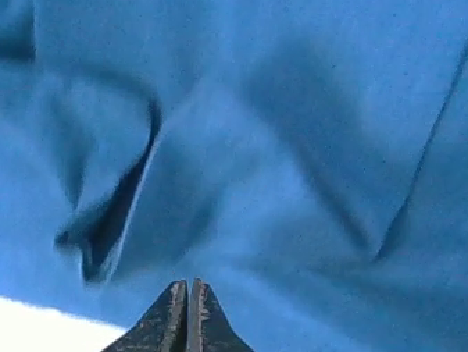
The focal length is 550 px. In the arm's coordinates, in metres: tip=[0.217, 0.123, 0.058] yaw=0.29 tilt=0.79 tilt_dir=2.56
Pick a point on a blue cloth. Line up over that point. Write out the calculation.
Blue cloth: pixel (356, 112)
Going straight down, the gripper lands at: (248, 258)
Gap right in the image: about 0.029 m
Gap up in the image: about 0.048 m
Image right, in the arm's axes = (cos(yaw), sin(yaw)) = (cos(0.29), sin(0.29)) = (0.958, 0.286)
Image up, in the arm's axes = (-sin(yaw), cos(yaw)) = (-0.286, 0.958)
Move = gap right * image right + gap up * image up = 0.029 * (0.958, 0.286) + 0.048 * (-0.286, 0.958) = (0.014, 0.054) m
New position = tip + move = (0.217, 0.123) + (0.014, 0.054) = (0.231, 0.177) m
Length of the move = sqrt(0.014^2 + 0.054^2) = 0.056 m
Lined up already (within 0.02 m)? 0.056 >= 0.02, so no
